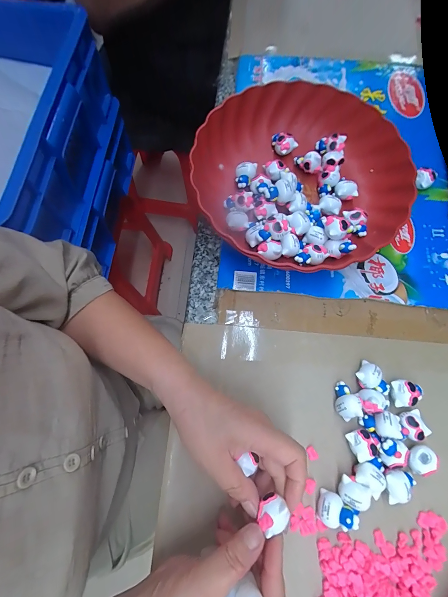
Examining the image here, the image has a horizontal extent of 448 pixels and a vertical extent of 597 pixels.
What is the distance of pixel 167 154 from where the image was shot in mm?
1155

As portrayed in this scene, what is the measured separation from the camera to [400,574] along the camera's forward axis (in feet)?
0.75

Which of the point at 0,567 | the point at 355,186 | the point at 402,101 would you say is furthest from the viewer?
the point at 402,101

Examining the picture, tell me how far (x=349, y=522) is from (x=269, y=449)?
10.1 centimetres

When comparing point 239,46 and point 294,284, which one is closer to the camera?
point 294,284

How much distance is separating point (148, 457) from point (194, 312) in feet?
0.80

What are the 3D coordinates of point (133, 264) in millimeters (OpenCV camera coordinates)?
(-361, -136, 1066)

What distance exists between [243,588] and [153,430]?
255 mm

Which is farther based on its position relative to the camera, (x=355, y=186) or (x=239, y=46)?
(x=239, y=46)

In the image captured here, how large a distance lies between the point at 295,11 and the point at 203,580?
2.387 ft

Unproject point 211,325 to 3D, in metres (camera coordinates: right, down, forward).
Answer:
(-0.014, 0.031, 0.304)

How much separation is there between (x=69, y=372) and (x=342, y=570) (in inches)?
11.25

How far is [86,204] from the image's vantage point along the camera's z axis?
47.8 centimetres

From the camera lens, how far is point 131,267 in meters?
1.07

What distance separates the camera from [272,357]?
28.9 centimetres

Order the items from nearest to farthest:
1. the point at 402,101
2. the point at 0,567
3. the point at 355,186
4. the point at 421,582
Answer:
the point at 0,567 < the point at 421,582 < the point at 355,186 < the point at 402,101

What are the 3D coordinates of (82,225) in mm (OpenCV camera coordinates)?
(-250, -128, 472)

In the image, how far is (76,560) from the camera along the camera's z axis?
0.19 metres

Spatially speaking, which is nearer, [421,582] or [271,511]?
[271,511]

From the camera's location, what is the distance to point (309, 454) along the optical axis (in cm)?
25.8

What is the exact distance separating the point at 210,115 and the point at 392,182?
0.747ft

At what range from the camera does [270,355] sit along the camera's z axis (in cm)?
29.0

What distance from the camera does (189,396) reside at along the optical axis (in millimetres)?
222
